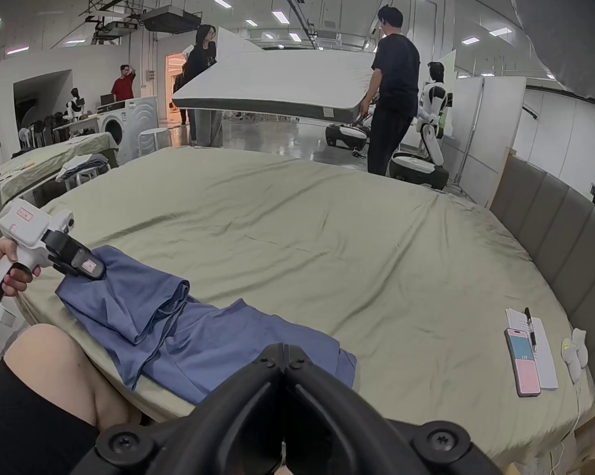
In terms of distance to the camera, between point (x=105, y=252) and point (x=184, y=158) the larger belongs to point (x=184, y=158).
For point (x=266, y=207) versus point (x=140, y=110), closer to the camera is point (x=266, y=207).
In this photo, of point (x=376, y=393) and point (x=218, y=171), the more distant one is point (x=218, y=171).
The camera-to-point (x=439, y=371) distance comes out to 28.2 cm.
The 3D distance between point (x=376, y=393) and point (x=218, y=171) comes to 90.3 cm.
